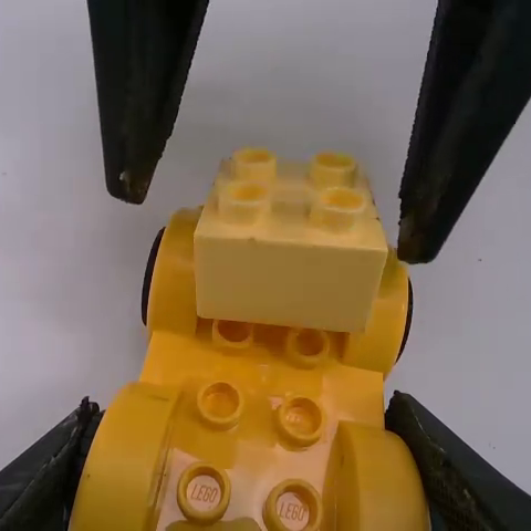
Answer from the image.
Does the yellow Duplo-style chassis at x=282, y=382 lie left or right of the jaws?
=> right
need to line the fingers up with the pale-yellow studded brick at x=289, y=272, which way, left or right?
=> right
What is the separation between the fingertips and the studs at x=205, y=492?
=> 1.9 cm
